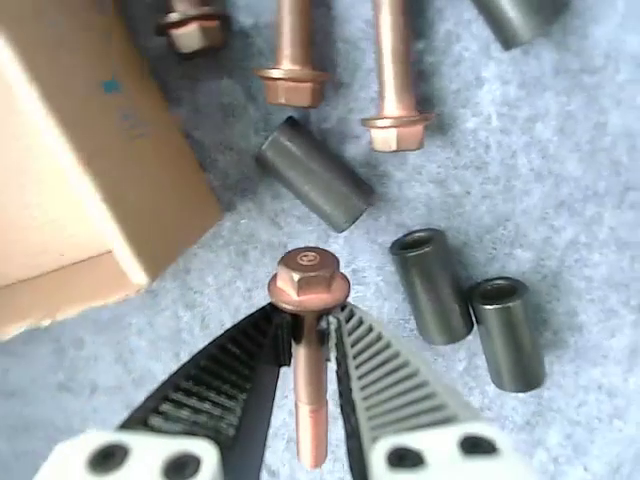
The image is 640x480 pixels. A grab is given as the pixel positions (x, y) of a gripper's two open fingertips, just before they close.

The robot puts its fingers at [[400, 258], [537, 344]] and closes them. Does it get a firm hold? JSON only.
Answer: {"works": false, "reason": "too_narrow"}

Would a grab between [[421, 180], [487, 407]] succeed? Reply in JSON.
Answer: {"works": true}

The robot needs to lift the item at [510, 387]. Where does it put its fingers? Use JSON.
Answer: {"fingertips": [[418, 354], [529, 240]]}

